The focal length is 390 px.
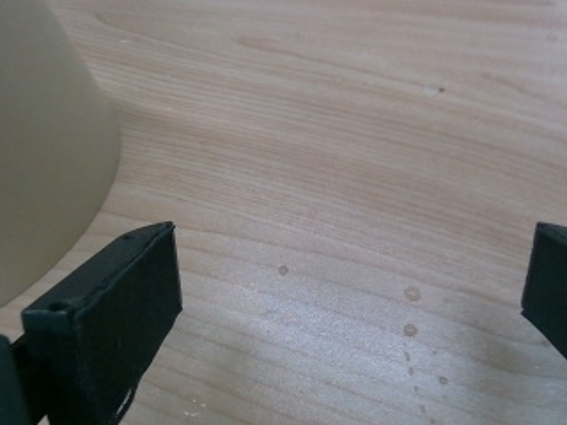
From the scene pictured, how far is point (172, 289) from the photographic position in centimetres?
9.1

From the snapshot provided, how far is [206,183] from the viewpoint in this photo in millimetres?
153

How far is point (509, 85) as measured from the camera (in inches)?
6.05

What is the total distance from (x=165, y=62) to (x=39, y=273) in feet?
0.37

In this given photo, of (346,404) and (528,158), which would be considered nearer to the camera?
(346,404)

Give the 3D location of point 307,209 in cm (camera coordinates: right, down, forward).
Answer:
(0.9, -0.1, 14.0)

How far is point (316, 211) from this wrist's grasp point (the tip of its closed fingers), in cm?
3.0

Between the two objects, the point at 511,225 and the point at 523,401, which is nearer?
the point at 523,401

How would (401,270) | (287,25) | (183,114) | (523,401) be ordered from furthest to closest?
(287,25) → (183,114) → (401,270) → (523,401)

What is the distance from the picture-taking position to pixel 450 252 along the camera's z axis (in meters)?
0.12

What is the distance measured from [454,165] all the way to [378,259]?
4.8 cm

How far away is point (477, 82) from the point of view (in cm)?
15.7

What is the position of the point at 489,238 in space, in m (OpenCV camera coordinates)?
(0.069, 0.009, 0.123)

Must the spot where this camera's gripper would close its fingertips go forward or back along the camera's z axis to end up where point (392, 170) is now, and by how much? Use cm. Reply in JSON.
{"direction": "forward", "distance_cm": 3.1}

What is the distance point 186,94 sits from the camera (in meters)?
0.18

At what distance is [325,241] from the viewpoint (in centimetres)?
13.3

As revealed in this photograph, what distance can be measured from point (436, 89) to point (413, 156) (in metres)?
0.04

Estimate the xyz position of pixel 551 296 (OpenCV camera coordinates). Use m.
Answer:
(0.058, 0.018, 0.078)

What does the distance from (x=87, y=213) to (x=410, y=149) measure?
125mm

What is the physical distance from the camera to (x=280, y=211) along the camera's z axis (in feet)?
0.46

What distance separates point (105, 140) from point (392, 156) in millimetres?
114

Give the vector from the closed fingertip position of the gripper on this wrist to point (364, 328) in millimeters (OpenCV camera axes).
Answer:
(6, 29, 5)

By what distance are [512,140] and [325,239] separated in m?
0.08

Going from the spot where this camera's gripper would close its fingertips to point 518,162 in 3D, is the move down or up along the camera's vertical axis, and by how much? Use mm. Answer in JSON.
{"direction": "up", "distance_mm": 25}

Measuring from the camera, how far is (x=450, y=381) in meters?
0.10

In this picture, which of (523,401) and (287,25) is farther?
(287,25)

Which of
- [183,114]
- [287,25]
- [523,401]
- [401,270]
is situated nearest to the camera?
[523,401]
